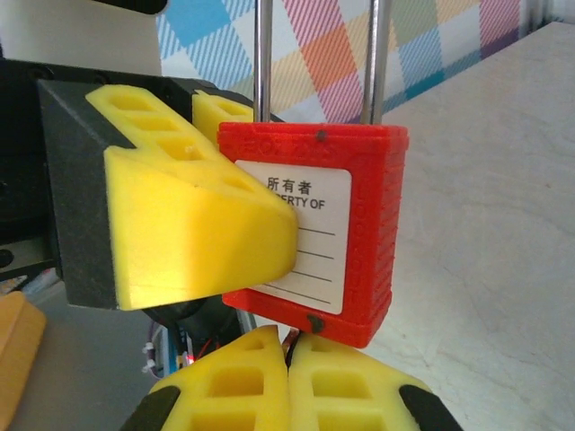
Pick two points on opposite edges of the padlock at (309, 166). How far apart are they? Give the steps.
Real size ≈ 3.7 cm
Edge pixels: (229, 158), (401, 177)
Size in pixels = √((401 − 229)² + (177 − 158)²) = 173 px
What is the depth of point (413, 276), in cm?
40.4
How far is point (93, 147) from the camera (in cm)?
6.8
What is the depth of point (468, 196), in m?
0.45
